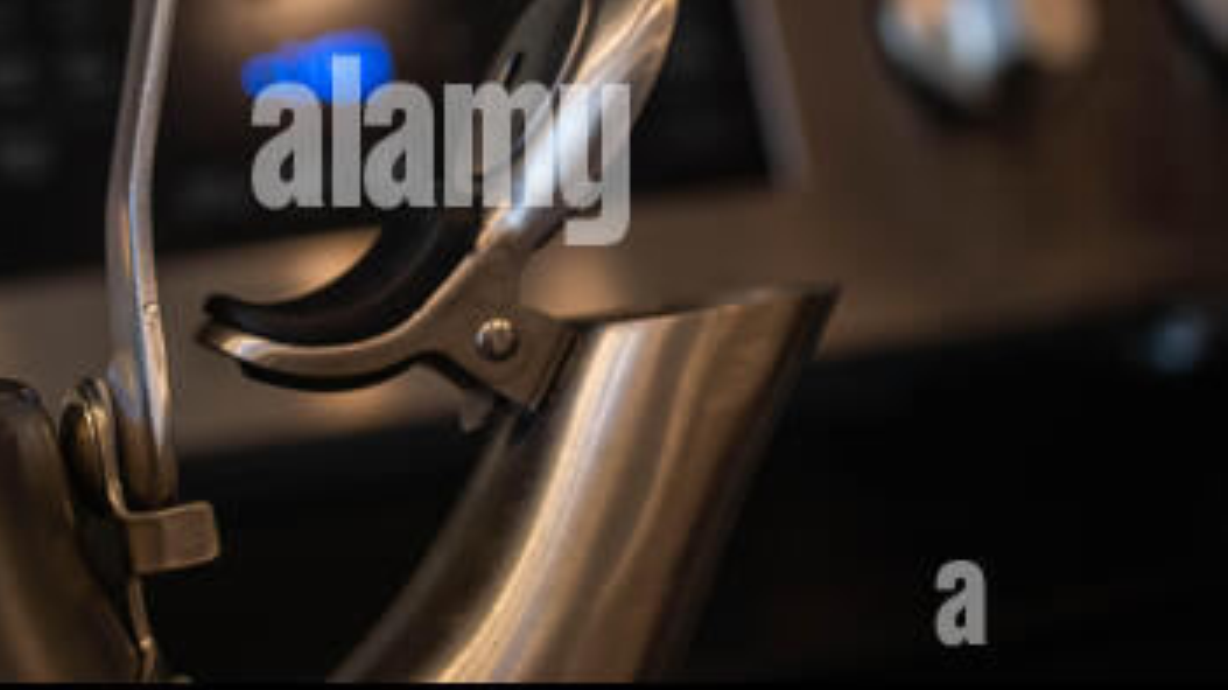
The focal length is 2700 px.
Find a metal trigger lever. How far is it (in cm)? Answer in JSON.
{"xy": [502, 215], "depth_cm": 37.4}
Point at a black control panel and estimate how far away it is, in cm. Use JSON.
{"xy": [40, 89], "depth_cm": 60.0}
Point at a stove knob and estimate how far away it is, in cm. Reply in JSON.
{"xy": [988, 1], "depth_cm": 65.9}
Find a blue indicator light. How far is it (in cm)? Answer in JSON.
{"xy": [320, 64], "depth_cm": 61.9}
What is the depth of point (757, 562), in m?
0.634
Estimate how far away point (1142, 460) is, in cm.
68.7
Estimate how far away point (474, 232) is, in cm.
37.4
